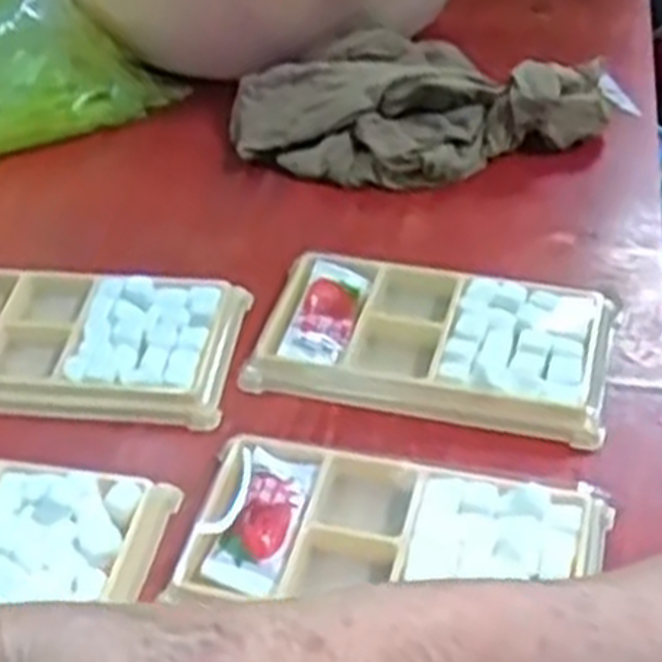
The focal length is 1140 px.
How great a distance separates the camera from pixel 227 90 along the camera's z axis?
0.605 m

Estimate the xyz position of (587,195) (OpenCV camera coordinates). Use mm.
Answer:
(120, -64, 535)

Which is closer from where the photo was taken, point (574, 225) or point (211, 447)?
point (211, 447)

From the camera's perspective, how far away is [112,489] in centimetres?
39.5

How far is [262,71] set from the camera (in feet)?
1.869

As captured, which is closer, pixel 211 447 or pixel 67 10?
pixel 211 447

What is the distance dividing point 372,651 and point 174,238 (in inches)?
13.39

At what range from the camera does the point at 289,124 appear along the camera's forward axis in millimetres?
544

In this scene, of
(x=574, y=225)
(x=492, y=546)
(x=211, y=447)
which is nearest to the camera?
(x=492, y=546)

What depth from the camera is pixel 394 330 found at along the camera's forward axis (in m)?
0.457

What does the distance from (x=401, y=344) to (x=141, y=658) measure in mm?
288

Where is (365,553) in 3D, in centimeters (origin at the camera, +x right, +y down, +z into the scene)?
(1.1, 7.4, 37.9)

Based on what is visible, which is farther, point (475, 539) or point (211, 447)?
point (211, 447)

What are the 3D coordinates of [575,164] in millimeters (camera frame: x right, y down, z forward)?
(117, -80, 547)

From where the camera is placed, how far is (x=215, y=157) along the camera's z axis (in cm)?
57.1

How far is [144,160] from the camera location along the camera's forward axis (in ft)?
1.871

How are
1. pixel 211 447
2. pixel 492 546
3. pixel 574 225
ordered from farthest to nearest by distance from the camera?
pixel 574 225 > pixel 211 447 > pixel 492 546

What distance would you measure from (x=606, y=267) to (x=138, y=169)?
0.762ft

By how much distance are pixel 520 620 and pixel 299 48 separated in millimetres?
413

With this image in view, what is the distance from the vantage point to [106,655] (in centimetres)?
17.9

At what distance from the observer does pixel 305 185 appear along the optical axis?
548 millimetres

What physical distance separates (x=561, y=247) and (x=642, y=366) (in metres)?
0.084

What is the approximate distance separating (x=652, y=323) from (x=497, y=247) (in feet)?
0.252
